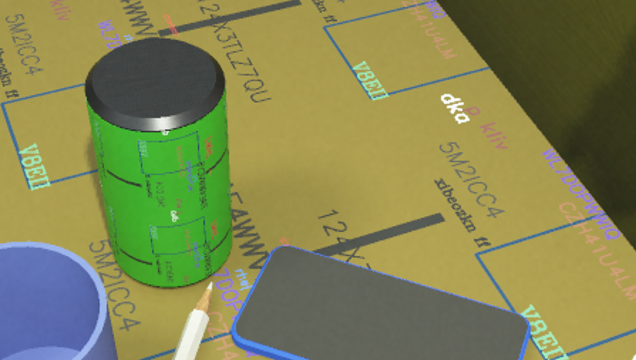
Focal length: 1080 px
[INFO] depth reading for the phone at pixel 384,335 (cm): 55.0
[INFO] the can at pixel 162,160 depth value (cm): 50.5
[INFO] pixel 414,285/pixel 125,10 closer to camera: pixel 414,285
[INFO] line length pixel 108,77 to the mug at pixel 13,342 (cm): 14.1
